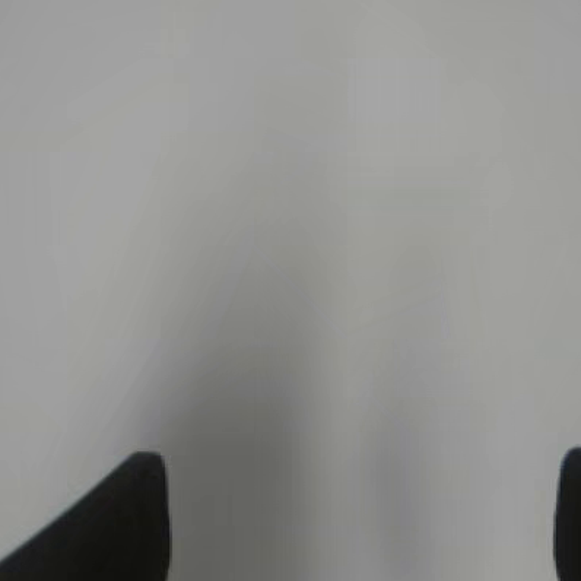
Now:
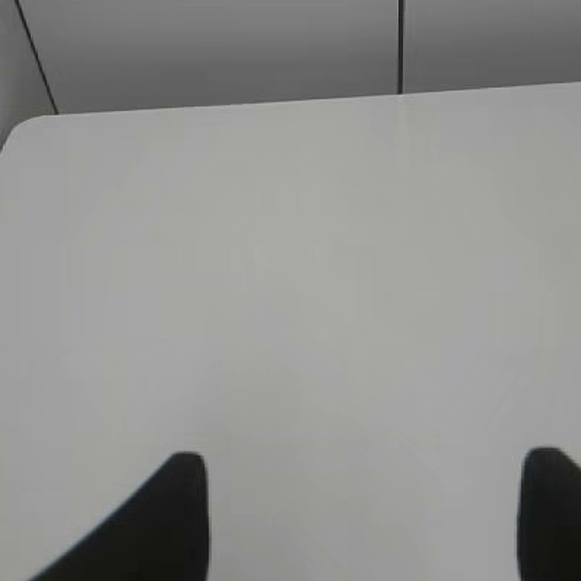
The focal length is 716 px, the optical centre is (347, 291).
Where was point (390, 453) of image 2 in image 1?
[418, 480]
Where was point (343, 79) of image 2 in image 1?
out of view
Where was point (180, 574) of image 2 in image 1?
on the gripper
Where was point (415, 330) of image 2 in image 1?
[482, 269]
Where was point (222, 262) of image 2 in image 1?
[210, 99]
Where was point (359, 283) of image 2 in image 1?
[410, 171]
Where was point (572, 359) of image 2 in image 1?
out of view
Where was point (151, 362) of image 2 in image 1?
[88, 267]
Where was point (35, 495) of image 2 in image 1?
out of view
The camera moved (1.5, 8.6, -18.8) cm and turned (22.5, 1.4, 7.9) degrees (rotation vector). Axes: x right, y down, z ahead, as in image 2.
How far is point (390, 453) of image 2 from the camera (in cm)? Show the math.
Same point in image 1: (418, 480)
Lens distortion: small
Corrected for the turn = (418, 480) rotated by (-22.5, -1.4, -7.9) degrees = (466, 820)
Shift in y = 820 − 453 = 367 px
Pixels from centre = 820 − 291 = 529 px
Depth = (focal length × move down − pixels from centre × move ahead) / shift = (716 × 8.6 − 529 × (-18.8)) / 367 = (6157.6 − (-9945.2)) / 367 = 16102.8 / 367 = 43.9 cm
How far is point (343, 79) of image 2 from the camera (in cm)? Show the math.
Same point in image 1: out of view, so can't triangulate
Depth by eye ≈ 84.3 cm
